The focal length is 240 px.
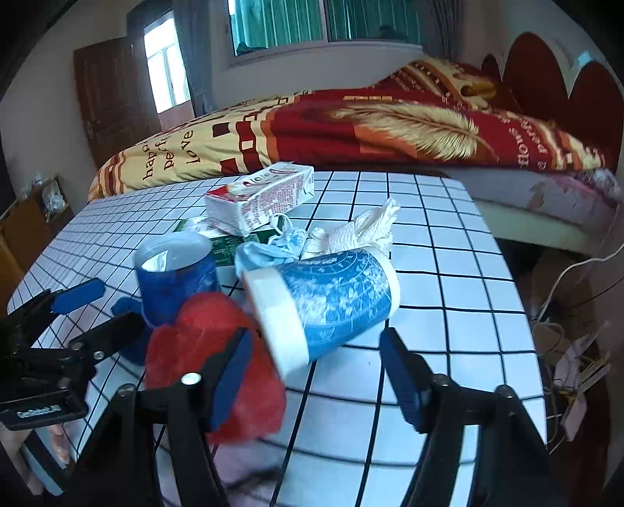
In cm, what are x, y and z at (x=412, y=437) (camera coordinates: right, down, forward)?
(5.7, 9.9, 10.6)

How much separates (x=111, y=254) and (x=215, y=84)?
6.840ft

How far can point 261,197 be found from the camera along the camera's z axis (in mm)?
196

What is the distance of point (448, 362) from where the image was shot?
13.6 centimetres

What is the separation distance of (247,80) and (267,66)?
20.8 cm

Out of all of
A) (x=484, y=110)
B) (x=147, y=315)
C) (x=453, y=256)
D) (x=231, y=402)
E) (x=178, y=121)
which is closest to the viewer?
(x=231, y=402)

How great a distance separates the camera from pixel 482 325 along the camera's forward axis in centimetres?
15.0

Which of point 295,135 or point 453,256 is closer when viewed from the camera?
point 453,256

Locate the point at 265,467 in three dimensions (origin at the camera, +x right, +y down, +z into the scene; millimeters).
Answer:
(-29, 117, 103)

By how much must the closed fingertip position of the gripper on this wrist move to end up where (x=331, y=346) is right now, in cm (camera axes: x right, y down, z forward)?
(0.8, 0.6, -0.2)

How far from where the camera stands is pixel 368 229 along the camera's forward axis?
0.607ft

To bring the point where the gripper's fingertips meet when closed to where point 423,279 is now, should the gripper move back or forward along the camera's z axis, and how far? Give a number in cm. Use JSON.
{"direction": "forward", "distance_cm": 6.4}

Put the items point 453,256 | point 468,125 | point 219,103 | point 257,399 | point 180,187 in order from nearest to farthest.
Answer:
point 257,399
point 453,256
point 468,125
point 180,187
point 219,103

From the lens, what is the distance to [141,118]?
5.627 ft

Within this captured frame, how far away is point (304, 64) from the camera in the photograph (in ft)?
4.420

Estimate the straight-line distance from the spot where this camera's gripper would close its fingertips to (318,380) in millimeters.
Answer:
39

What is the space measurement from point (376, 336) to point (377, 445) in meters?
0.078

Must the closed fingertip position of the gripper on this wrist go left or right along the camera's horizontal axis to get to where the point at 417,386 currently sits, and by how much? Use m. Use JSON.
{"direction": "right", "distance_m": 0.034}

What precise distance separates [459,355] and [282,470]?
0.137m

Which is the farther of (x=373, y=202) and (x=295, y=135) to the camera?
(x=295, y=135)

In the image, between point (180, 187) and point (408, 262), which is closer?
point (408, 262)

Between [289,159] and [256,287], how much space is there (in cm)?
39.1

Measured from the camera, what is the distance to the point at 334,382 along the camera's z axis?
5.59 inches

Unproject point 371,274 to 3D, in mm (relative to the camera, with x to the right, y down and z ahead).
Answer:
(33, 3, 139)

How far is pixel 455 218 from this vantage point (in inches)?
10.02

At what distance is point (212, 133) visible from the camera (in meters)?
0.451

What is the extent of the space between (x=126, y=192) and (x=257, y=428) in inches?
31.08
